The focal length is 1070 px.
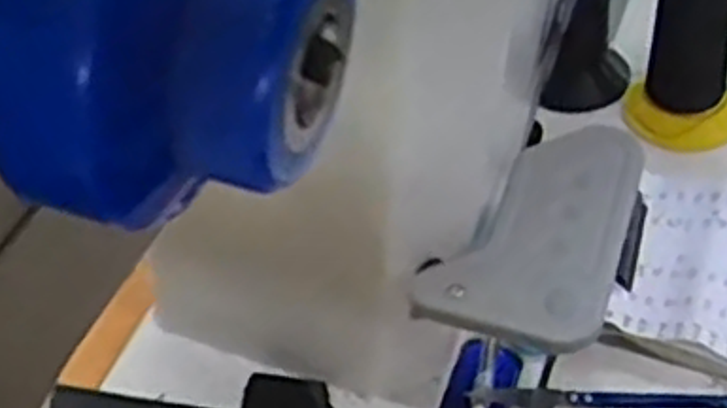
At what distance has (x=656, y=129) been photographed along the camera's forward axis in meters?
0.619

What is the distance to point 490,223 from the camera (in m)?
0.419

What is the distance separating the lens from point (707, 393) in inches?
18.95

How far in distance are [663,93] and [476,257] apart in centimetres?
32.2

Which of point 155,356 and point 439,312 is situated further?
point 155,356

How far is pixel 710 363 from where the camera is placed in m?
0.480

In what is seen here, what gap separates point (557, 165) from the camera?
44.0 cm

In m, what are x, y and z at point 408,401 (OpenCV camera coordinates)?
(0.020, 0.088, 0.478)

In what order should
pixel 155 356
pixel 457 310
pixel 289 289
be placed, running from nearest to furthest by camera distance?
1. pixel 457 310
2. pixel 289 289
3. pixel 155 356

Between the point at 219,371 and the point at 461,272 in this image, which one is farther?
the point at 219,371

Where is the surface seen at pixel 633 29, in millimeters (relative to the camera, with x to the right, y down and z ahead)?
(169, -109, 672)

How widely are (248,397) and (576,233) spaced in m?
0.161

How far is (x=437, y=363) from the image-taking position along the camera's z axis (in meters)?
0.485

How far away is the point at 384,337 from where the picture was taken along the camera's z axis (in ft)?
1.522

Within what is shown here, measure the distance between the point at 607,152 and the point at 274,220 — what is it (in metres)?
0.141

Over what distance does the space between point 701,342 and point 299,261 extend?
0.190 metres

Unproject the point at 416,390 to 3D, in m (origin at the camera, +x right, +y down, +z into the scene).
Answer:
(0.024, 0.084, 0.480)

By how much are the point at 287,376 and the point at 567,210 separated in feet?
0.484

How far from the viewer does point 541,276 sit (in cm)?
40.5

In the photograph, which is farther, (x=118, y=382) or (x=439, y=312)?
(x=118, y=382)

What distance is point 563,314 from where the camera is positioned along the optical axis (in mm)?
393

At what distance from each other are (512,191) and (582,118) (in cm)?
22.3

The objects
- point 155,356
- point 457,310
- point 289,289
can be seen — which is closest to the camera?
point 457,310
